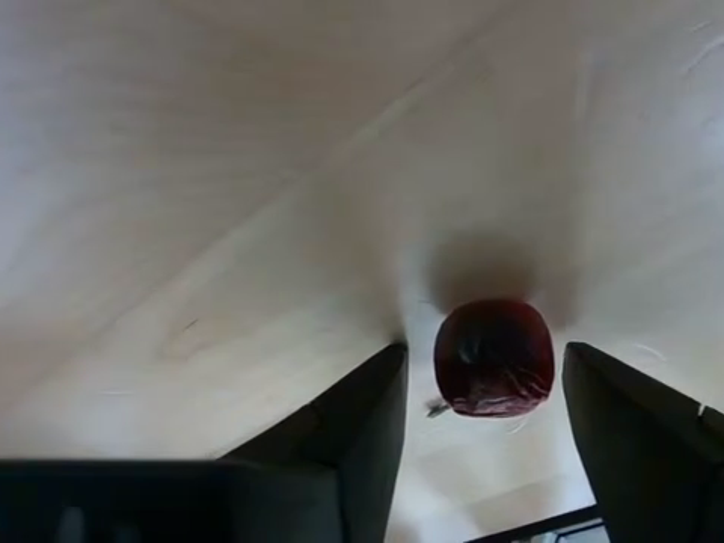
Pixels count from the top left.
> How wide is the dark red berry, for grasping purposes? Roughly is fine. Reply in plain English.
Looks like 2 centimeters.
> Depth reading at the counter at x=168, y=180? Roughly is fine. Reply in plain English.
Roughly 7 centimeters from the viewpoint.
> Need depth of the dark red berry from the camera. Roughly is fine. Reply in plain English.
It's 9 centimeters away.
